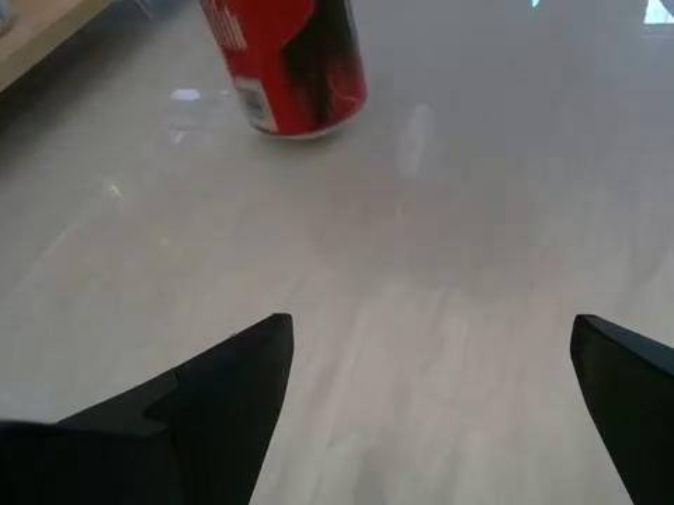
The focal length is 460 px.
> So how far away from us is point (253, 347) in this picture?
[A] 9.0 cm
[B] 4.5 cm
[A]
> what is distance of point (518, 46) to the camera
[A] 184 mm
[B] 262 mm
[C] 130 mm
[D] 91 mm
[B]
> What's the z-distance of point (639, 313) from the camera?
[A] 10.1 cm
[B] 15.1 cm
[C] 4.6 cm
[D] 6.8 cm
[B]
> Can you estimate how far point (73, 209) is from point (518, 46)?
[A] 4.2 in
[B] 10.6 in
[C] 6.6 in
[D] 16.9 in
[B]
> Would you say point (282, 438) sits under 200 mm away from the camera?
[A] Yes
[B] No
[A]
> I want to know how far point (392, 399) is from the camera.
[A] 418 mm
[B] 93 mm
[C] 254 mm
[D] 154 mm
[D]
